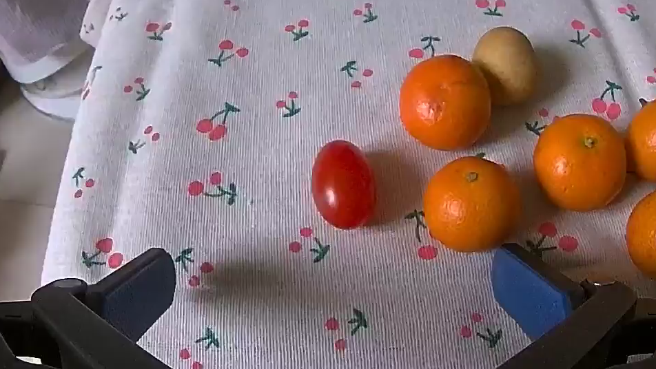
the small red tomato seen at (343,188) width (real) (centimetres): 2
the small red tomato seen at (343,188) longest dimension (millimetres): 29
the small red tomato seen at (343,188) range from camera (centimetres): 16
